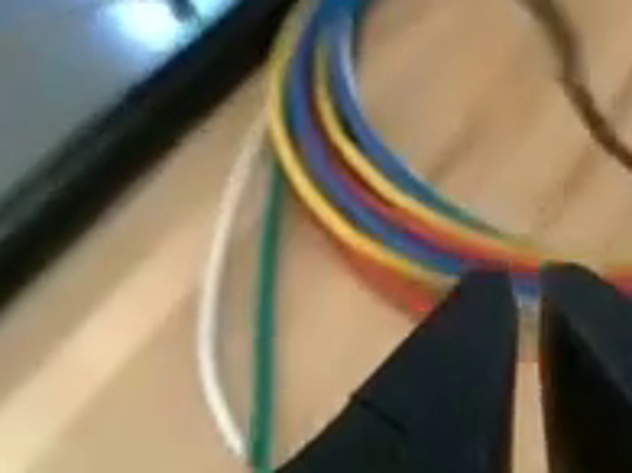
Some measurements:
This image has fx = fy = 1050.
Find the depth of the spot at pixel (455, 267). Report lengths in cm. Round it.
26
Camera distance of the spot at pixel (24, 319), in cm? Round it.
32
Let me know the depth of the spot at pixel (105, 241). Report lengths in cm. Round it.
34
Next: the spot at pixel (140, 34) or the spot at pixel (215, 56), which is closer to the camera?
spot at pixel (215, 56)
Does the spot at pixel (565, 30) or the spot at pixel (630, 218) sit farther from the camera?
spot at pixel (565, 30)
